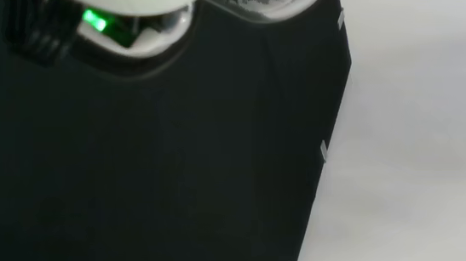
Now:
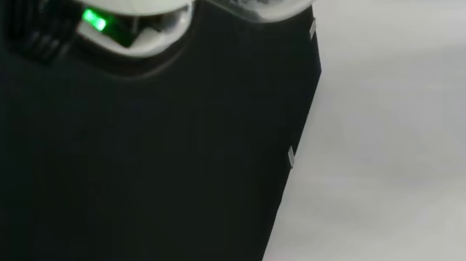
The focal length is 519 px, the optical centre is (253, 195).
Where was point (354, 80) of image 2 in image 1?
[386, 69]
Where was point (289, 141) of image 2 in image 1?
[320, 136]
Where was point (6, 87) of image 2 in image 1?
[34, 93]
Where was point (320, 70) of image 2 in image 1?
[350, 62]
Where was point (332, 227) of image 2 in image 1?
[369, 221]
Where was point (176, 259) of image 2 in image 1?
[211, 258]
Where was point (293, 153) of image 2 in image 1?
[326, 147]
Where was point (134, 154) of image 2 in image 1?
[164, 154]
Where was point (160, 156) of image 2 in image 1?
[190, 155]
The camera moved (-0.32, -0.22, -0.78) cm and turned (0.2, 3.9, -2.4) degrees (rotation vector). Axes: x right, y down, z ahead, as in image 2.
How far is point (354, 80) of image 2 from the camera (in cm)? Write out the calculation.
Same point in image 1: (386, 69)
Lens distortion: small
With the camera's turn undone = (386, 69) rotated by (-0.2, -3.9, 2.4) degrees = (354, 78)
Disparity in y = 78 - 80 = -2 px, too small to triangulate
Depth ≈ 102.5 cm
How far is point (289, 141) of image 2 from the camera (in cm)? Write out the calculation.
Same point in image 1: (320, 136)
Lens distortion: small
With the camera's turn undone = (320, 136) rotated by (-0.2, -3.9, 2.4) degrees = (287, 140)
Disparity in x = 287 - 289 = -2 px, too small to triangulate
Depth ≈ 95.2 cm
